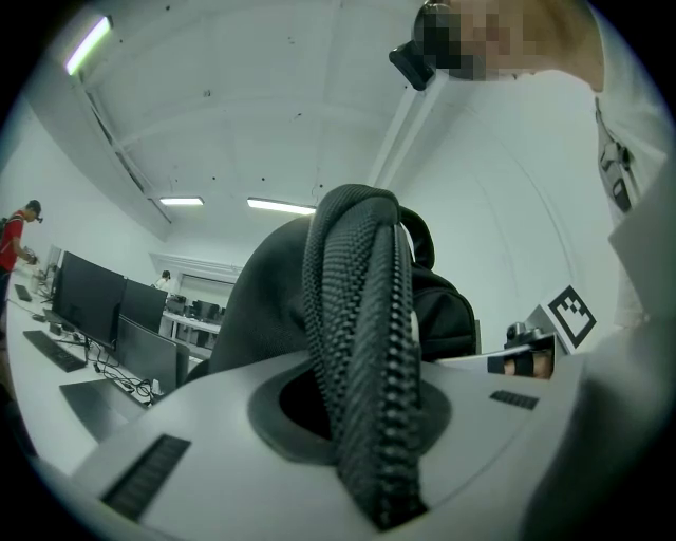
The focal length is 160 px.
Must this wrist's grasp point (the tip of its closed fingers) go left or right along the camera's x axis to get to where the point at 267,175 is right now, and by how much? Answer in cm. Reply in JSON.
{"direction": "left", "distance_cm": 118.4}

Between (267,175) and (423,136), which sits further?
(267,175)

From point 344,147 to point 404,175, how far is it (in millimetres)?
868

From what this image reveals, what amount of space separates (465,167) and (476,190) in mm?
249

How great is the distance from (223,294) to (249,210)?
75.21 inches

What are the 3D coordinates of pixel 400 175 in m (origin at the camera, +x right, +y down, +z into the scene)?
(0.843, -1.293, 1.954)

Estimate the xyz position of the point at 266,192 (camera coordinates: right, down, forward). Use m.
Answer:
(-1.335, -1.387, 2.596)

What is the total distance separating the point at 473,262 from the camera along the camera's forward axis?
32.32 inches

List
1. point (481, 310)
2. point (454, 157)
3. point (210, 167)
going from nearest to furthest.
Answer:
point (481, 310) < point (454, 157) < point (210, 167)

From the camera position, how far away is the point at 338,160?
1.99 meters

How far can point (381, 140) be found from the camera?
5.418 ft

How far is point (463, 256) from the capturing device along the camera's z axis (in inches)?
36.03

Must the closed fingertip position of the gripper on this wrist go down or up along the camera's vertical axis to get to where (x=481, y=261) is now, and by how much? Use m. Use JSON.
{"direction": "up", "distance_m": 0.097}

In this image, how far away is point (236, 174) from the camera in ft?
7.17

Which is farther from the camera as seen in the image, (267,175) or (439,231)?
(267,175)

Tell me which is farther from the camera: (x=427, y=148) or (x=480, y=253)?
(x=427, y=148)

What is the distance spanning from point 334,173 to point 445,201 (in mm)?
1706

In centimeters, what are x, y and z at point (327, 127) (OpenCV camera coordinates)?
(-14.7, -171.7, 155.4)

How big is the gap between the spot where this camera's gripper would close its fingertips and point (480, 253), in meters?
1.08

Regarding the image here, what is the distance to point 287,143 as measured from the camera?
1.75 metres

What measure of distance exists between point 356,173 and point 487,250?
6.802 feet

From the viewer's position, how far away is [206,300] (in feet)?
9.65

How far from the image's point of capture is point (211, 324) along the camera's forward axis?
266.8 centimetres

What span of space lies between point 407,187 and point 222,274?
12.006 feet

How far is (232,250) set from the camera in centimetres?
299.8

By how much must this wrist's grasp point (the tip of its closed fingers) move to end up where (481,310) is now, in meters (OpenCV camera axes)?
(0.797, 0.183, 0.612)

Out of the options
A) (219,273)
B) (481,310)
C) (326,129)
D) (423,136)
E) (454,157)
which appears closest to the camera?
(481,310)
